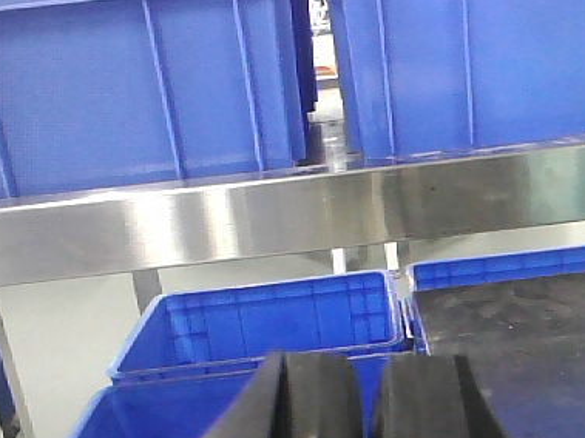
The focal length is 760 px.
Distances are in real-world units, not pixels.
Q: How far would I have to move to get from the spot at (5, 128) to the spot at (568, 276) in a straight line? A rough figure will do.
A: About 453mm
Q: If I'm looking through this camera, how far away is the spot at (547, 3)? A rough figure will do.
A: About 595mm
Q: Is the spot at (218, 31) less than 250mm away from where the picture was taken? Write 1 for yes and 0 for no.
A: 0
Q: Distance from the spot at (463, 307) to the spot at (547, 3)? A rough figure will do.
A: About 250mm
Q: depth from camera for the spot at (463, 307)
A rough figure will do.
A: About 558mm
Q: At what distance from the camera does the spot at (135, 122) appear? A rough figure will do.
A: About 611mm
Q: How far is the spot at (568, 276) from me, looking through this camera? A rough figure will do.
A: About 582mm
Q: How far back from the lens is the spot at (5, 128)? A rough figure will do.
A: About 612mm
